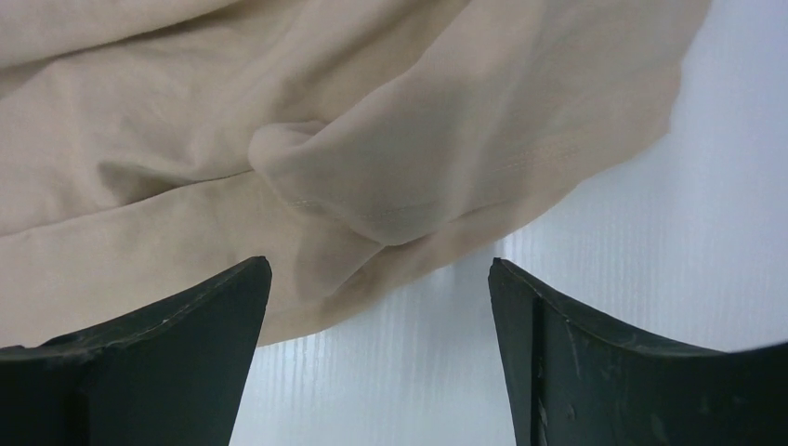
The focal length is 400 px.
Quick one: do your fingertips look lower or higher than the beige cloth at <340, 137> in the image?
lower
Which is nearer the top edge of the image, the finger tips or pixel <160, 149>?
pixel <160, 149>
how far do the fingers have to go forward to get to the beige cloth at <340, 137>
~17 millimeters
